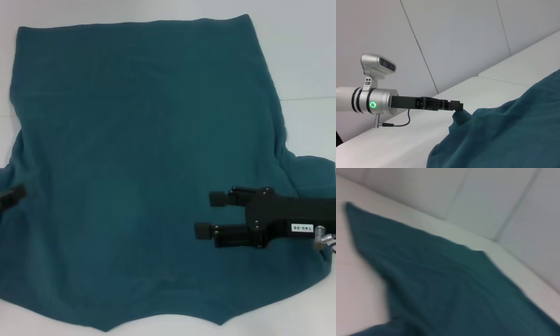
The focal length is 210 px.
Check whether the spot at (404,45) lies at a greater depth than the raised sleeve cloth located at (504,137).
Yes
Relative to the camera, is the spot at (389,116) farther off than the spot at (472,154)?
Yes
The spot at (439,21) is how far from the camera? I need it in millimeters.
854 mm
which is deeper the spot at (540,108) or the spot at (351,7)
The spot at (351,7)
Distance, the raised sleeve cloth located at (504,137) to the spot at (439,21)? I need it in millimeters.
574 mm
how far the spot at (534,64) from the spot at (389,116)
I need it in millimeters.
570 mm
